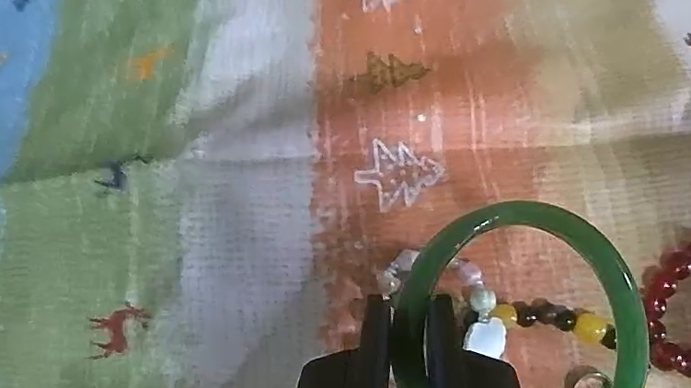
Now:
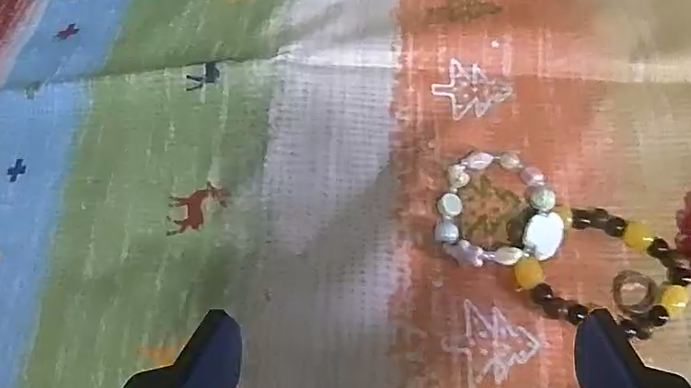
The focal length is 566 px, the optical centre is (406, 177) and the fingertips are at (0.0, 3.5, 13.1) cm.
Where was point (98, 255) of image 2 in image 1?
[31, 384]
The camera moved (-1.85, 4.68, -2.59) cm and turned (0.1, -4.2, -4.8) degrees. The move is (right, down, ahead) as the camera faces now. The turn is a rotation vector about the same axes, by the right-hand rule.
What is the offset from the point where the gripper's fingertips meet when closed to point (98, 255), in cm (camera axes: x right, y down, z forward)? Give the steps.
Match in image 1: (31, 384)
Lens distortion: too large to triangulate
Estimated depth ~ 25.7 cm
Right of the camera ~ -15.7 cm
Down from the camera ~ 4.0 cm
Offset = (right, down, depth) - fingertips = (-15.7, 4.0, 25.7) - (0.0, 3.5, 13.1) = (-15.7, 0.5, 12.6) cm
Between the fingers? no
